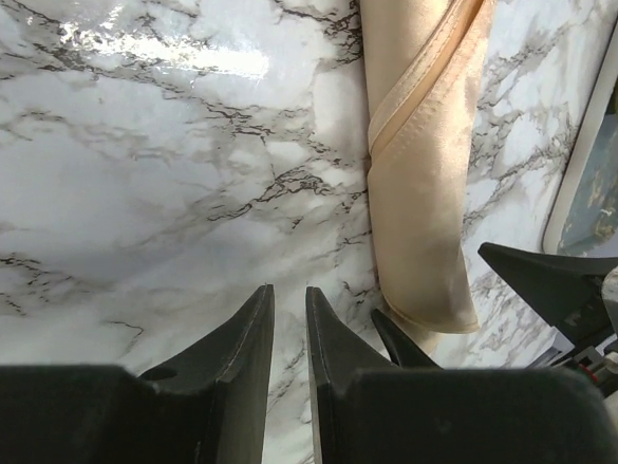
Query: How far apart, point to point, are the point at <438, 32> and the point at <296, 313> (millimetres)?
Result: 150 mm
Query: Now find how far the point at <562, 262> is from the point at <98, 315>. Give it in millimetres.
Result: 227 mm
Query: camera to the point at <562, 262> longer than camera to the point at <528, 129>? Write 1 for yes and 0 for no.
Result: 0
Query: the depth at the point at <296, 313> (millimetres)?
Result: 222 mm
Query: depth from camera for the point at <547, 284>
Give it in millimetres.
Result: 232 mm
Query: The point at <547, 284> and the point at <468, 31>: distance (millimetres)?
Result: 143 mm
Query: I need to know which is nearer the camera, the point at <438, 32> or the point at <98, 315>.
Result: the point at <98, 315>
